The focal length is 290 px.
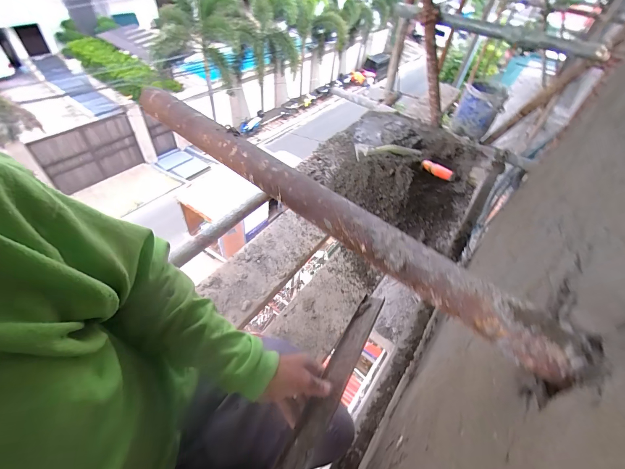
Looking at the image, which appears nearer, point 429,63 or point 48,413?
point 48,413

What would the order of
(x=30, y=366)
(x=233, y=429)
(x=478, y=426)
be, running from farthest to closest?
(x=233, y=429) → (x=478, y=426) → (x=30, y=366)

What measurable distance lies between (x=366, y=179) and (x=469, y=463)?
0.77 m

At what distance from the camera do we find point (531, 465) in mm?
208

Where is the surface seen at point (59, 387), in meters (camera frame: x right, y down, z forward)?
(-0.149, 0.090, 0.171)

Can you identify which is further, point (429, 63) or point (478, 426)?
point (429, 63)

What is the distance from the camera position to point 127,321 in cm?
32.3

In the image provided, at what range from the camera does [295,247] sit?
82.1 cm

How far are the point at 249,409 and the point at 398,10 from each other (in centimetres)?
163.1

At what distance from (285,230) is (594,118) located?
1339 millimetres

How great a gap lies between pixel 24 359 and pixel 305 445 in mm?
321

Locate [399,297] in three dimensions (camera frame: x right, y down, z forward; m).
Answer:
(0.572, 0.412, 1.911)

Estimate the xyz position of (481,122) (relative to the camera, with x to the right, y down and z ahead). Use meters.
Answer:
(0.722, -0.478, 1.246)

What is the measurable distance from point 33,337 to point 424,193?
936mm

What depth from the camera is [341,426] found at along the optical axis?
1.734 feet

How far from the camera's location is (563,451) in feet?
0.62

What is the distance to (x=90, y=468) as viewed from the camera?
0.733ft

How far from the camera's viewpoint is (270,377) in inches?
14.13

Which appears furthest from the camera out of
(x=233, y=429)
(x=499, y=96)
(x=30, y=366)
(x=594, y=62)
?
(x=499, y=96)

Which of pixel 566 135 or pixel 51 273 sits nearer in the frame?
pixel 51 273

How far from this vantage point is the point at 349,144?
112.7 cm

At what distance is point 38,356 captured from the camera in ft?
0.51

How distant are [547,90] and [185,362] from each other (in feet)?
5.04
